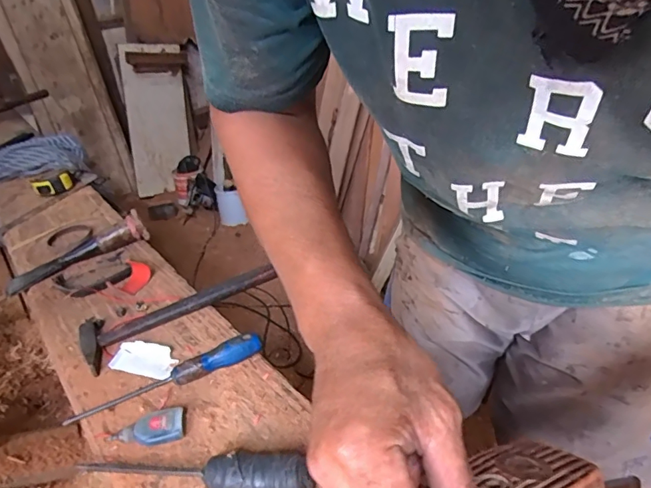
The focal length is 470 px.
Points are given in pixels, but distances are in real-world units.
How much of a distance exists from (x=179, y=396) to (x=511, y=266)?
1.267 feet

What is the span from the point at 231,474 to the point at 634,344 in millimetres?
425

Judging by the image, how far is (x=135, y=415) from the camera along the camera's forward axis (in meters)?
0.493

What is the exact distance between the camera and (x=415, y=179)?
404 millimetres

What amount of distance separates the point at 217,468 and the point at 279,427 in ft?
0.272

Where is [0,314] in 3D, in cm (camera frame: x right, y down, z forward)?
(-70.2, 15.3, 96.4)

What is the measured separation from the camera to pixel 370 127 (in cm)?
189.4

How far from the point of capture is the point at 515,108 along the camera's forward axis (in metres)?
0.280

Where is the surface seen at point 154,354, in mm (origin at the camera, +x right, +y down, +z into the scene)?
(-212, 137, 564)

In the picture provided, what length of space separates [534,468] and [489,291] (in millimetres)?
303

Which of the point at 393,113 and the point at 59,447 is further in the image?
the point at 59,447

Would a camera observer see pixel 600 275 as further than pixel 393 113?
Yes

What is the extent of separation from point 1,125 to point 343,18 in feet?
6.263

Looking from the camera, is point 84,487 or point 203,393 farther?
point 84,487

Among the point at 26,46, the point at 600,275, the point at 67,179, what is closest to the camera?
the point at 600,275

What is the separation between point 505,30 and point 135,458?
47.6cm

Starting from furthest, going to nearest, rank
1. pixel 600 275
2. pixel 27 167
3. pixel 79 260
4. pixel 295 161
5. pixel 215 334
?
pixel 27 167 → pixel 79 260 → pixel 215 334 → pixel 600 275 → pixel 295 161

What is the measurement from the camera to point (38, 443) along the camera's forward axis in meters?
0.658

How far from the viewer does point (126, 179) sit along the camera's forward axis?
2.697 meters

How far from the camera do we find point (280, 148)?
367 mm

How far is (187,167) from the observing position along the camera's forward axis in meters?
2.717

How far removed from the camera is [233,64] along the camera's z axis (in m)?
0.352

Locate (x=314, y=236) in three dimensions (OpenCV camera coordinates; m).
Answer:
(-0.008, -0.005, 0.320)
